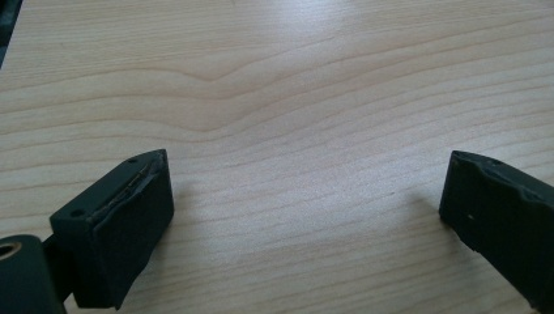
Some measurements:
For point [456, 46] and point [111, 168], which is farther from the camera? point [456, 46]
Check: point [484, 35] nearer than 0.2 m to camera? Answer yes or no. yes
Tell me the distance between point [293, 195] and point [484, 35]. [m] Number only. 0.118
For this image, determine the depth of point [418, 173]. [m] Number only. 0.102
